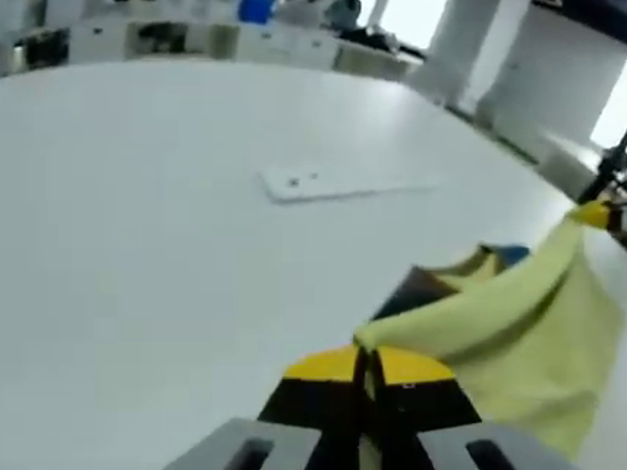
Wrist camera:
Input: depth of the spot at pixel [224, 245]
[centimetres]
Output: about 23.9cm
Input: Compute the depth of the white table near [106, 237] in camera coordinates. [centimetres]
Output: about 20.9cm
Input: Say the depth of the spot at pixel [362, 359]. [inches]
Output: about 4.2in
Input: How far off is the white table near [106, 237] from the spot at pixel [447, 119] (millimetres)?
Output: about 862mm
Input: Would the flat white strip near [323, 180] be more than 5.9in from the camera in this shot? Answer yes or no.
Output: yes
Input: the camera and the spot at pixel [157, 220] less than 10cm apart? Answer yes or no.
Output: no
